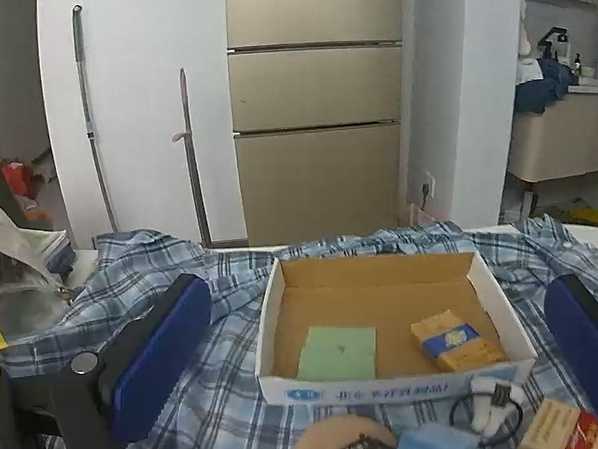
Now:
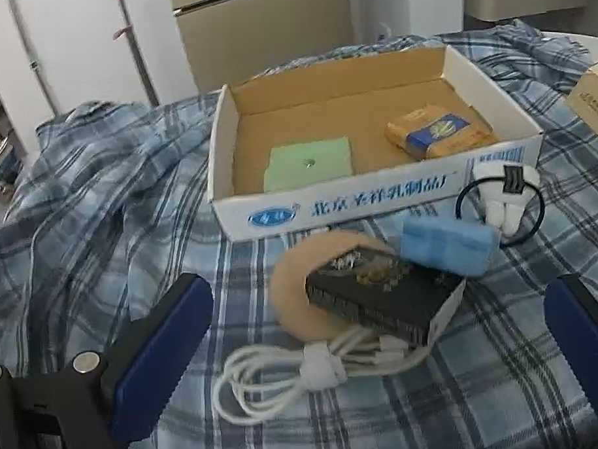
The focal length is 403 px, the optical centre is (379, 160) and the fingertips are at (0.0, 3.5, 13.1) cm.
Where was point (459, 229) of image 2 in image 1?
[443, 441]
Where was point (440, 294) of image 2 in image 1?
out of view
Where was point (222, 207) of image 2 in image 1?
[265, 382]
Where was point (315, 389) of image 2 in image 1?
out of view
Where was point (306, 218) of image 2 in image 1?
[331, 399]
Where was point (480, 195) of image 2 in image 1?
[472, 403]
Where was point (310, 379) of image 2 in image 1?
out of view
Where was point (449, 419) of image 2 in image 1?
out of view
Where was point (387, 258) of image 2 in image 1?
out of view
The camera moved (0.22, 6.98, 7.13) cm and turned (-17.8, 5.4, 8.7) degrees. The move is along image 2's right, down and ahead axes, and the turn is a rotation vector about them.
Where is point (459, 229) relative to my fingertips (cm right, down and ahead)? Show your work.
In image 1: (443, 441)
Lens distortion: too large to triangulate
Estimated depth ≈ 17.6 cm
Right of the camera = (x - centre x) · depth / focal length = (459 - 379) · 17.6 / 403 = 3.5 cm
Down from the camera = (y - centre y) · depth / focal length = (229 - 160) · 17.6 / 403 = 3.0 cm
Offset = (right, down, depth) - fingertips = (3.5, 3.0, 17.6) - (0.0, 3.5, 13.1) = (3.5, -0.5, 4.5) cm
If I closed now, would that point be between the fingertips? no
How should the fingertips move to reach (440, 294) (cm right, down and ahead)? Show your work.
In image 1: out of view, so can't triangulate
Estimated depth ≈ 16.9 cm
Right of the camera ≈ 2.7 cm
Down from the camera ≈ 5.9 cm
Offset = (right, down, depth) - fingertips = (2.7, 5.9, 16.9) - (0.0, 3.5, 13.1) = (2.7, 2.4, 3.8) cm
If I closed now, would that point be between the fingertips? no
